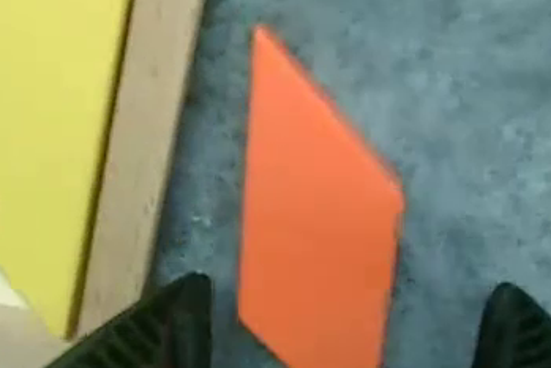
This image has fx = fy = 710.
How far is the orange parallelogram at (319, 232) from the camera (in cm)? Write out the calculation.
Physical size: about 2.5 cm
Opposite edges: (242, 228), (400, 238)
Apparent size = sqrt((400 - 242)^2 + (238 - 228)^2) = 158 px
Distance = focal length * physical size / apparent size = 710 * 2.5 / 158 = 11.2 cm
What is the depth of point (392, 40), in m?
0.110
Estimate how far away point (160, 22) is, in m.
0.103
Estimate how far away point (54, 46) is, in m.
0.104
